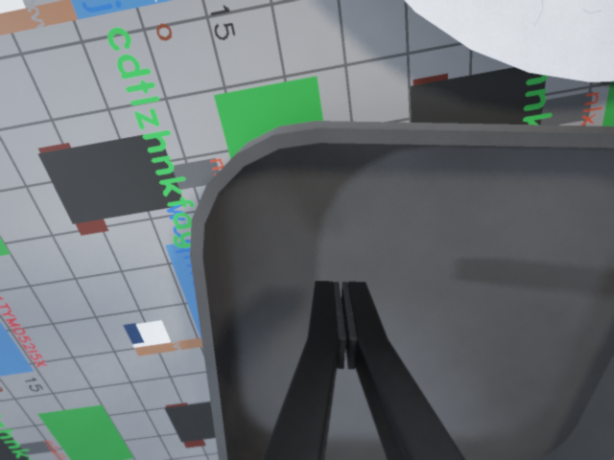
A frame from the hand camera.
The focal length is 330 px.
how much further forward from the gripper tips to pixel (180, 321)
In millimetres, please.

Around 34 millimetres.

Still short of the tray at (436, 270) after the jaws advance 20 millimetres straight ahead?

Yes.

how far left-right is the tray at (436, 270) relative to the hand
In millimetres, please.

49 millimetres to the right.

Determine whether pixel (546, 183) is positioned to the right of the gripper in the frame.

Yes.

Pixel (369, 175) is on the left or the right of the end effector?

Right.

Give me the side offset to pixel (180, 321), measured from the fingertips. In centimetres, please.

7.9 centimetres to the left.

